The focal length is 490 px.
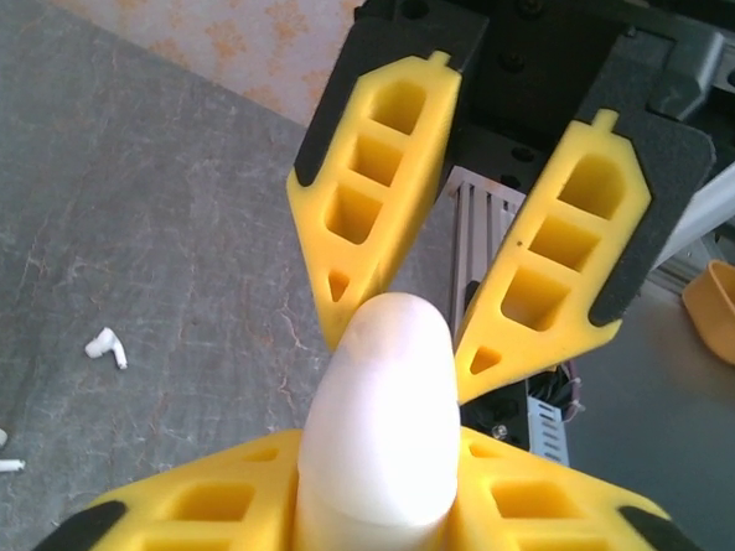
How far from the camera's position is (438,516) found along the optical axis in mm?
61

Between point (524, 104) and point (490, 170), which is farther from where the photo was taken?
point (490, 170)

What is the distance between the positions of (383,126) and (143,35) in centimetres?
71.0

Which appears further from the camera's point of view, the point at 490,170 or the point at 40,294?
the point at 40,294

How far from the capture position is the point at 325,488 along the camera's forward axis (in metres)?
0.061

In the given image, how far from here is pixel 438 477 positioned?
0.062 m

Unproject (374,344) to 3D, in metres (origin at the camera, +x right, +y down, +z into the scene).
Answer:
(0.001, 0.011, 0.076)

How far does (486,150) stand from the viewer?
0.145 meters

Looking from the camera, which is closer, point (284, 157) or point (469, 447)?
point (469, 447)

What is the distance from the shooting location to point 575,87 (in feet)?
0.374

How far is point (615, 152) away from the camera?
91 mm

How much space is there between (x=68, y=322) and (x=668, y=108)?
15.41 inches

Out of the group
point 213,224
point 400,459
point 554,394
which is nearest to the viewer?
point 400,459

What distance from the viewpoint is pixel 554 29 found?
10.4 centimetres

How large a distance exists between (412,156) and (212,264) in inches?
14.85

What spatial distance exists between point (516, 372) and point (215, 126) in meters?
0.560

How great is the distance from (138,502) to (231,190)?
485 mm

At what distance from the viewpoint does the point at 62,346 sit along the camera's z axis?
0.344m

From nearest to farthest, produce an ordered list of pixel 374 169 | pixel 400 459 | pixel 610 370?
pixel 400 459 < pixel 374 169 < pixel 610 370

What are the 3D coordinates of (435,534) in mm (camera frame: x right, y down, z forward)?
(9, 33, 62)

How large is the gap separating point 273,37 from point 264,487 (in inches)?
26.57

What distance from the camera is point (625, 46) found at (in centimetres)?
9.3

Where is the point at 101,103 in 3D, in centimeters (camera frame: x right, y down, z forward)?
(-29.0, -18.7, 52.1)
